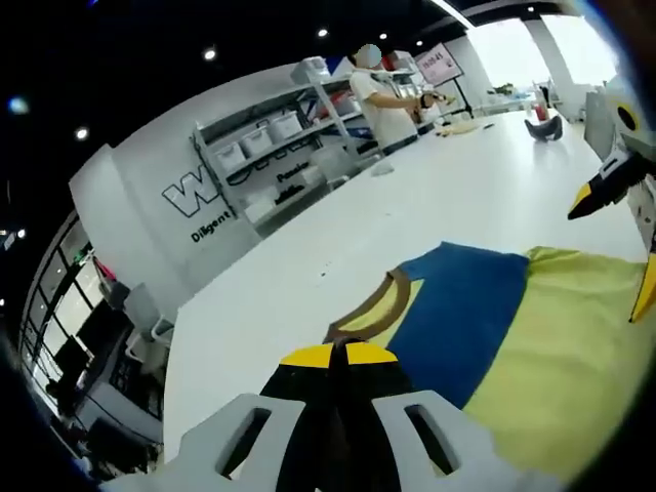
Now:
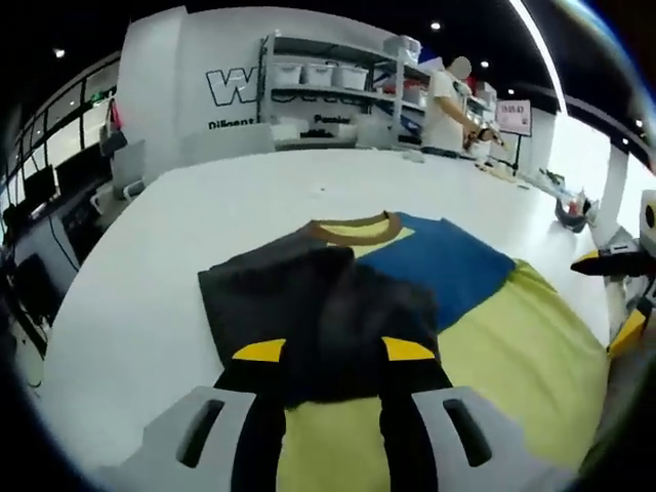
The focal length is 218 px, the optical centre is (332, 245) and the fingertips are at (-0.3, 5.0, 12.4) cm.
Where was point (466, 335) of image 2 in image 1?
[507, 373]
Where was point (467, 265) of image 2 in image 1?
[483, 288]
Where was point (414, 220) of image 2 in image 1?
[417, 265]
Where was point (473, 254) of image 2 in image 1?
[483, 270]
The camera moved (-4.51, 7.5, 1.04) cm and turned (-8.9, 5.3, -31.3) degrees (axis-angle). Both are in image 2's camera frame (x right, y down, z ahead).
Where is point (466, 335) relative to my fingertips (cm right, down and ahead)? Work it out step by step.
Match in image 1: (507, 373)
Lens distortion: large, but it has little effect on this depth
With the camera's turn undone = (507, 373) rotated by (8.9, -5.3, 31.3) degrees = (394, 383)
Disparity in x = 394 - 466 = -72 px
Pixels from centre = 394 - 332 = 62 px
Depth = (focal length × move right - pixels from centre × move ahead) / disparity = (218 × (-4.51) - 62 × 1.04) / (-72) = (-983.18 - 64.48) / (-72) = -1047.66 / (-72) = 14.6 cm
Right of the camera ≈ 11.2 cm
Down from the camera ≈ 7.5 cm
Offset = (right, down, depth) - fingertips = (11.2, 7.5, 14.6) - (-0.3, 5.0, 12.4) = (11.5, 2.5, 2.2) cm
Is that point where the fingertips would close? no
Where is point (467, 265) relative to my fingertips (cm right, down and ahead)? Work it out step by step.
Match in image 1: (483, 288)
Lens distortion: too large to triangulate
Estimated depth ≈ 21.4 cm
Right of the camera ≈ 15.4 cm
Down from the camera ≈ 2.3 cm
Offset = (right, down, depth) - fingertips = (15.4, 2.3, 21.4) - (-0.3, 5.0, 12.4) = (15.7, -2.7, 9.0) cm
Is that point where the fingertips would close? no
